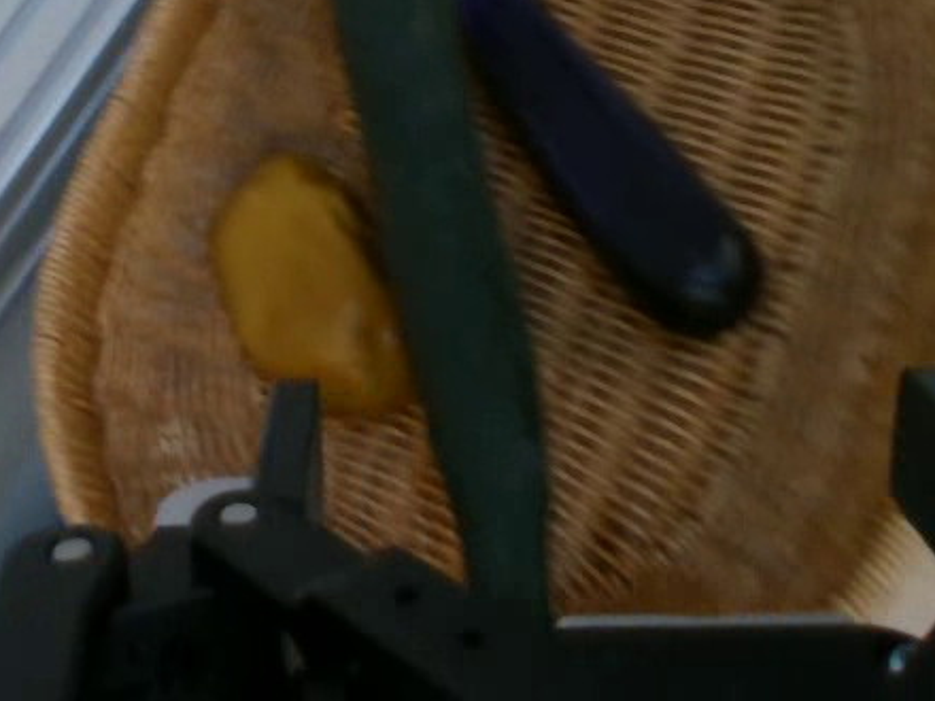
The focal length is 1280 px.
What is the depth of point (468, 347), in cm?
35.9
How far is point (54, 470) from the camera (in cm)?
38.6
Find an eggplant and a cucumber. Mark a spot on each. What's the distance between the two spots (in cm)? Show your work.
Eggplant: at (674, 245), depth ≈ 39.7 cm
Cucumber: at (449, 266), depth ≈ 36.3 cm
Offset in the image plane ≈ 7.2 cm
Depth offset = 39.7 − 36.3 = 3.4 cm
Distance = √(offset in the image plane² + depth offset²) = √(7.2² + 3.4²) = 8.0 cm
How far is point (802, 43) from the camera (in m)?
0.441
